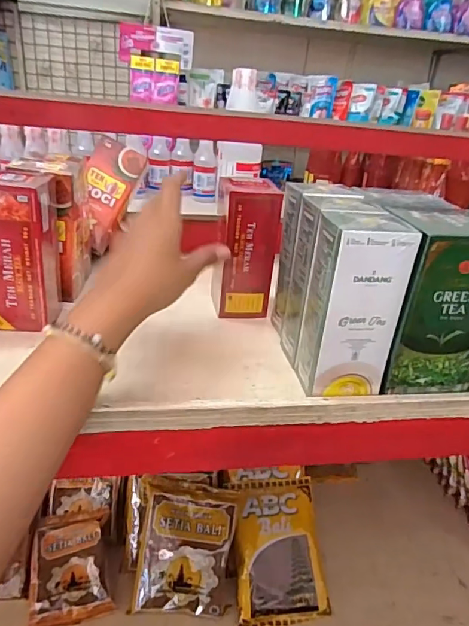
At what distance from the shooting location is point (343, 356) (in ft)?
1.234

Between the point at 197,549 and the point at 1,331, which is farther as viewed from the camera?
the point at 197,549

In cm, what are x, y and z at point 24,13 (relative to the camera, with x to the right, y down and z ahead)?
(-77.4, -110.5, 175.1)

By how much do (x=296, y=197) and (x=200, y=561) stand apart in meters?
0.475

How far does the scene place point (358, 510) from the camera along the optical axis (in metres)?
0.791

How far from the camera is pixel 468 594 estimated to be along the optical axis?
0.679 metres

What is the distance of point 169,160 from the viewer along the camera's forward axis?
1.004m

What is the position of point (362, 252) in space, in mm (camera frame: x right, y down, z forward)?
(91, -43, 338)

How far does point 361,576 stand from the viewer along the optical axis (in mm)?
687

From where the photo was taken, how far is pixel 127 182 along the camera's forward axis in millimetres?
613

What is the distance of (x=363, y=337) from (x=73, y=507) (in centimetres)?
53.4

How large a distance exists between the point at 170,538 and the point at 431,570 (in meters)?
0.389

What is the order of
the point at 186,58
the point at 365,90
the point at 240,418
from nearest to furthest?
1. the point at 240,418
2. the point at 186,58
3. the point at 365,90

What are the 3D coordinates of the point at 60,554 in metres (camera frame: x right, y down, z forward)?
(-0.236, 0.327, 0.643)

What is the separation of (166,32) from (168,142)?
721mm

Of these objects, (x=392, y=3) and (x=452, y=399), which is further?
(x=392, y=3)

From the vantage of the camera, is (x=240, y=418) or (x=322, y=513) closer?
(x=240, y=418)

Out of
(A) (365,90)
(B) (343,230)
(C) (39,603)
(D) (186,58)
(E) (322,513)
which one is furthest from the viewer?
(A) (365,90)

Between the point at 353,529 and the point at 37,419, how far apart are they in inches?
24.40

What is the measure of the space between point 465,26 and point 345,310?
1.838m

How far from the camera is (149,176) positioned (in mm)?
974

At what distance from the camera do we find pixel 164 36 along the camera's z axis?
149.1 centimetres

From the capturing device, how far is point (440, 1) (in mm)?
1655
